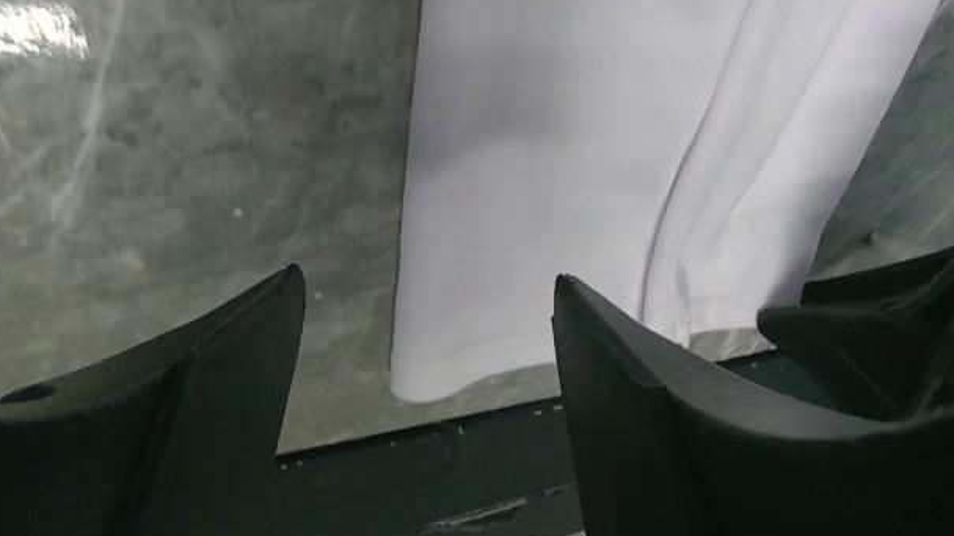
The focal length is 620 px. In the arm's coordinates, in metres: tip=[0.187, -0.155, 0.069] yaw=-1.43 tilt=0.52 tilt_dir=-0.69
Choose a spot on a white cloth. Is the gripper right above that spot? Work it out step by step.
White cloth: pixel (675, 21)
Going straight down, the gripper lands at: (361, 175)
Gap right in the picture ~ 0.113 m
Gap up in the picture ~ 0.041 m
Picture right, in the arm's axes = (cos(yaw), sin(yaw)) = (cos(-1.43), sin(-1.43)) = (0.140, -0.990)
Picture up, in the arm's axes = (-sin(yaw), cos(yaw)) = (0.990, 0.140)
Move = gap right * picture right + gap up * picture up = 0.113 * (0.140, -0.990) + 0.041 * (0.990, 0.140) = (0.056, -0.106) m
New position = tip + move = (0.187, -0.155) + (0.056, -0.106) = (0.243, -0.261) m
Distance to move = sqrt(0.056**2 + (-0.106)**2) = 0.120 m
Lined up (within 0.02 m)? 0.120 >= 0.02, so no
